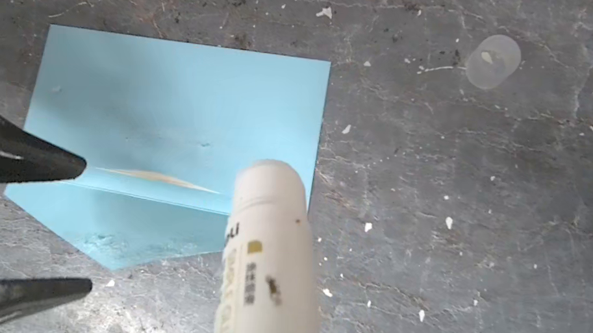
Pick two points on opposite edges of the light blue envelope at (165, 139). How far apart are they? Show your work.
Real span ~ 14.8 cm
Endpoints: (150, 260), (179, 42)
Span in pixels = sqrt((179 - 150)**2 + (260 - 42)**2) = 220 px
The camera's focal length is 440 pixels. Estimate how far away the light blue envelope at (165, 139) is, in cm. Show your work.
Depth = focal length * real span / span in pixels = 440 * 14.8 / 220 = 29.6 cm
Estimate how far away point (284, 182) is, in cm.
12.8
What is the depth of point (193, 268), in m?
0.298
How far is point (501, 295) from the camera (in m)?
0.266
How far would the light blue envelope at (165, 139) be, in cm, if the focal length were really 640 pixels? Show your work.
Depth = focal length * real span / span in pixels = 640 * 14.8 / 220 = 43.1 cm
